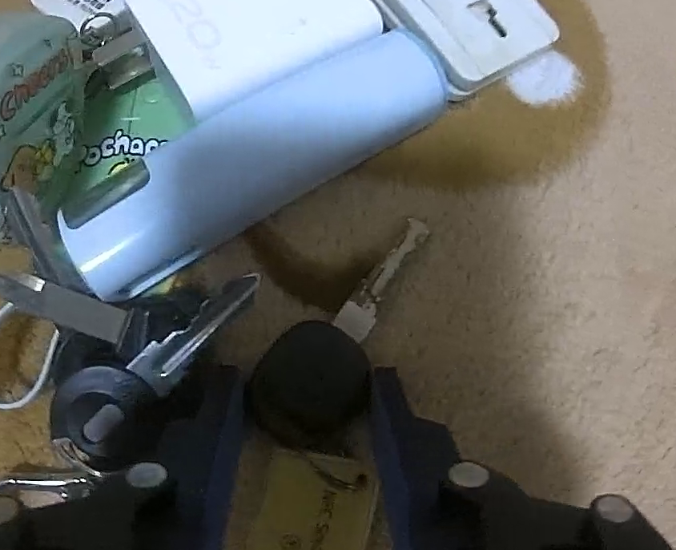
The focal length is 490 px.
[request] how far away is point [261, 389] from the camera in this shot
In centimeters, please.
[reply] Seen from the camera, point [261, 389] lies at a depth of 11.3 cm.
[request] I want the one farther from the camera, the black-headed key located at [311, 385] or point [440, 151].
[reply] Of the black-headed key located at [311, 385] and point [440, 151], the one farther from the camera is point [440, 151].
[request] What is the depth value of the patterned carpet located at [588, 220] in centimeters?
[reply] The distance between the lens and the patterned carpet located at [588, 220] is 13.1 cm.
